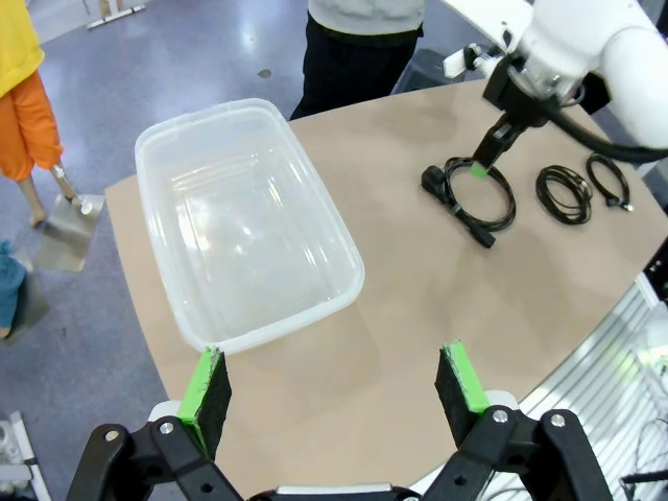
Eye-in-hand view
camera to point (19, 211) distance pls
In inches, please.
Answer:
55.3 inches.
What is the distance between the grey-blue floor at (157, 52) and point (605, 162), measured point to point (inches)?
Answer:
96.4 inches.
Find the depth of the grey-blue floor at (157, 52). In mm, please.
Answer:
1999 millimeters.
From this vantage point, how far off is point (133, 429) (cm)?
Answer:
112.4 centimeters.
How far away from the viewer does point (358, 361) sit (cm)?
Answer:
48.2 centimeters.
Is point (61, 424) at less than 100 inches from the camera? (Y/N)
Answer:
Y.
